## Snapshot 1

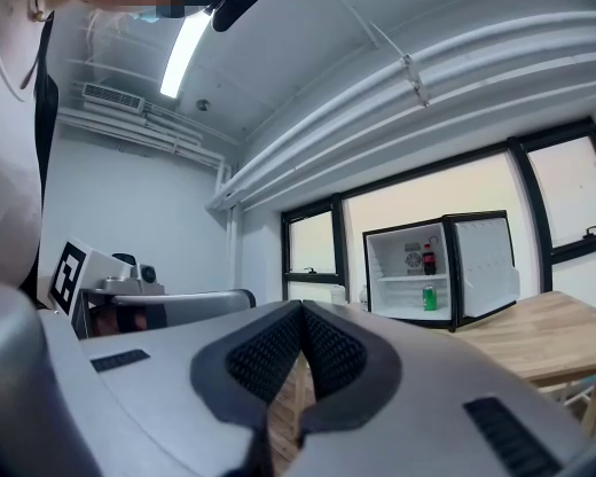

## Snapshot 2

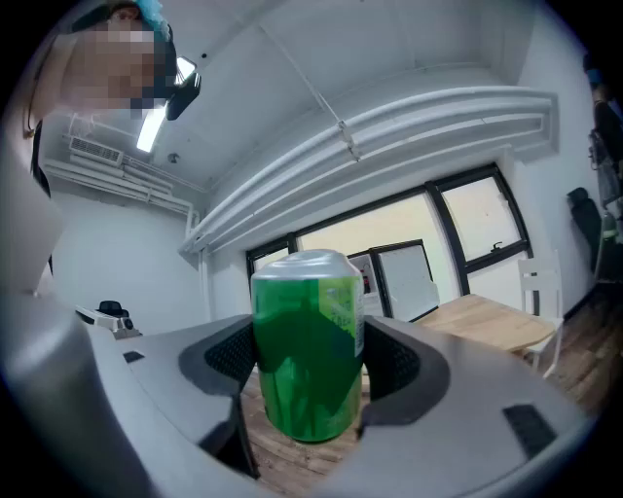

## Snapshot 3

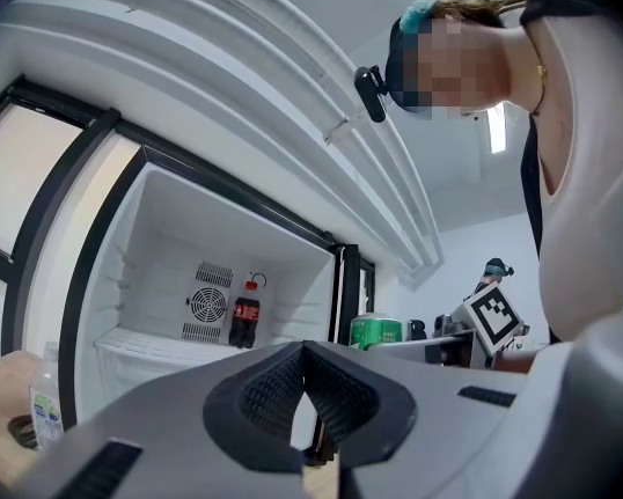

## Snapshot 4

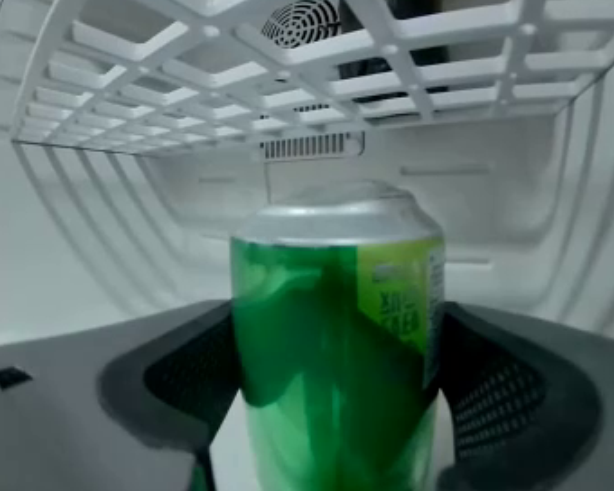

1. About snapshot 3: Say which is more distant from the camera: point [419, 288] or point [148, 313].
Point [419, 288]
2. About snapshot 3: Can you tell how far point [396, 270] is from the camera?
1.89m
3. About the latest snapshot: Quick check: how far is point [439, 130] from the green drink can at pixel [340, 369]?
0.15m
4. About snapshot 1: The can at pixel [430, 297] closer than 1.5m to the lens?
Yes
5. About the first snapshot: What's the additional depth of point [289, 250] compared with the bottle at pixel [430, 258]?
1.60m
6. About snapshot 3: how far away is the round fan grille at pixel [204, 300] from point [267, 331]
0.18m
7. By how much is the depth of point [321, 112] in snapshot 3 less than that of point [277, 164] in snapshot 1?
0.82m
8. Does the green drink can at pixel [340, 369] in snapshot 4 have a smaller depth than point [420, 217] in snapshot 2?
Yes
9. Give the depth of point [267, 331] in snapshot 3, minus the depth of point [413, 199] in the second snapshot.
-0.86m
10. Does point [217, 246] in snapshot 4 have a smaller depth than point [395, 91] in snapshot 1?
Yes
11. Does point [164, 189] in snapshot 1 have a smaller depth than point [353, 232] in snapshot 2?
No
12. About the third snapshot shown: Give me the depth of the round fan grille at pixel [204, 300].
0.35m
